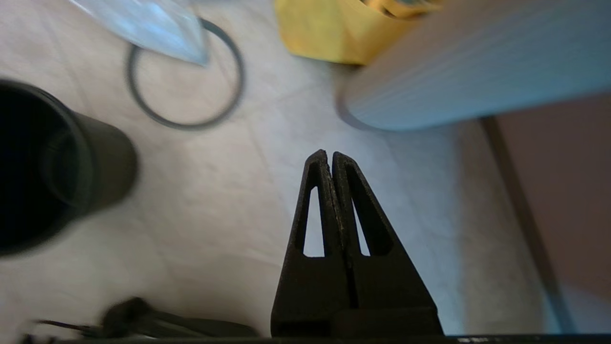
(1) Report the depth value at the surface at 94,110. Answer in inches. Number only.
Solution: 26.5
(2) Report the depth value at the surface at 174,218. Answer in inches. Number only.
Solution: 27.9
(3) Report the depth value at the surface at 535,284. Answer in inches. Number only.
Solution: 33.7
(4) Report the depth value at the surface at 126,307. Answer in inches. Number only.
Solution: 24.6
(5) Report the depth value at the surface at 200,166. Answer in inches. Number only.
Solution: 28.2
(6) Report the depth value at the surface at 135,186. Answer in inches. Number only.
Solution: 27.1
